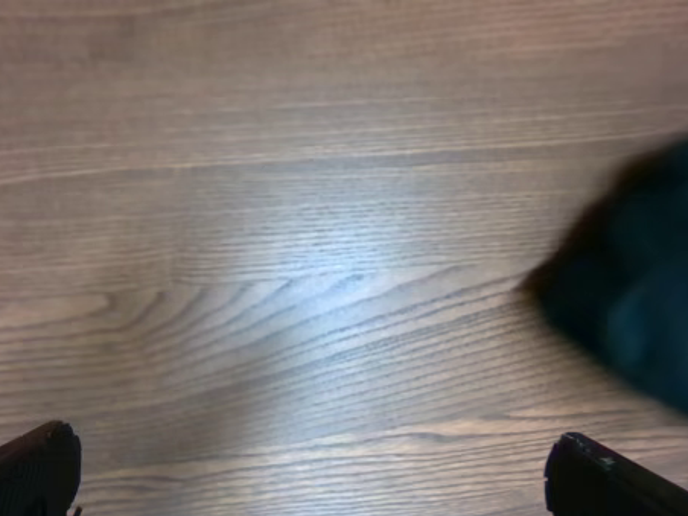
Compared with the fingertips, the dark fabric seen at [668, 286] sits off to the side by 25.0 centimeters right.
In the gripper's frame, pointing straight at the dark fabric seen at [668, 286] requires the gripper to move down.
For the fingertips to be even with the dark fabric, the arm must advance 23.9 centimeters.
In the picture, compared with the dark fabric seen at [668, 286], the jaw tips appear lower.
